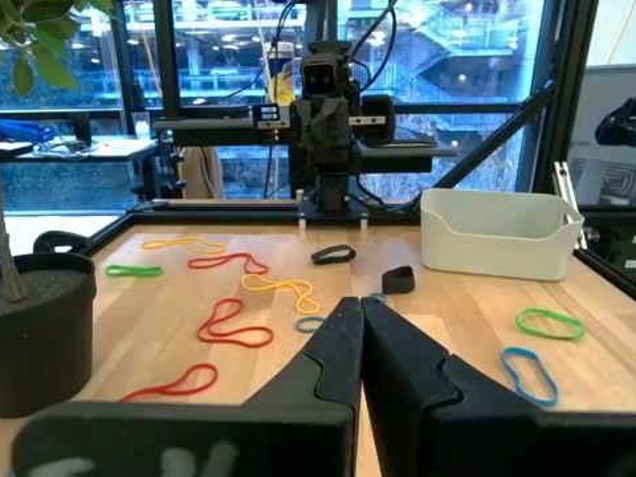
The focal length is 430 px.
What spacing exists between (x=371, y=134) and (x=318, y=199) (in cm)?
21.5

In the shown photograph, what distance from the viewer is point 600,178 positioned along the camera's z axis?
184.7 centimetres

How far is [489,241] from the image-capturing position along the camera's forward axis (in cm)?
54.0

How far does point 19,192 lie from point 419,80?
330.6cm

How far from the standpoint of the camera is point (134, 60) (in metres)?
2.857

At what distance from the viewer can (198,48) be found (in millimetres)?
2967

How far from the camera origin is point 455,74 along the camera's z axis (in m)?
3.020

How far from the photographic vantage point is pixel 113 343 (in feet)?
1.371

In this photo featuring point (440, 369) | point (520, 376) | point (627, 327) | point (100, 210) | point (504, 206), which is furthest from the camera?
point (100, 210)

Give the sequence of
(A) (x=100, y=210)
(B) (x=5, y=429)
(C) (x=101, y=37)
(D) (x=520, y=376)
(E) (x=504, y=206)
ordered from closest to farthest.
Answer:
(B) (x=5, y=429) → (D) (x=520, y=376) → (E) (x=504, y=206) → (C) (x=101, y=37) → (A) (x=100, y=210)

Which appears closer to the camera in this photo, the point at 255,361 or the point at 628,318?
the point at 255,361

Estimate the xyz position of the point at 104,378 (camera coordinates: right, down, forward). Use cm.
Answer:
(-18.8, 12.3, 36.8)

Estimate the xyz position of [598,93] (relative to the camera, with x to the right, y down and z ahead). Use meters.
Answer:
(1.114, -0.577, 1.724)

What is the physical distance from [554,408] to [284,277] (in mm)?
332

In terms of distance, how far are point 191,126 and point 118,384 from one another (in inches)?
33.46

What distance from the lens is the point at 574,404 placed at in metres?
0.339

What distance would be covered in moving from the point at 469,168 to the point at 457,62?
2.619m

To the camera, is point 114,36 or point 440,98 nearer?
point 114,36

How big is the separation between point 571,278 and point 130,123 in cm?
297.1

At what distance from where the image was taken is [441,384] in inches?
2.49

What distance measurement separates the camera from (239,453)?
0.035 metres

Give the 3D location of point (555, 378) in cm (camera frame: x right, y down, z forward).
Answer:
(20.5, 12.0, 37.0)

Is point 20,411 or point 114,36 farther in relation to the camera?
point 114,36
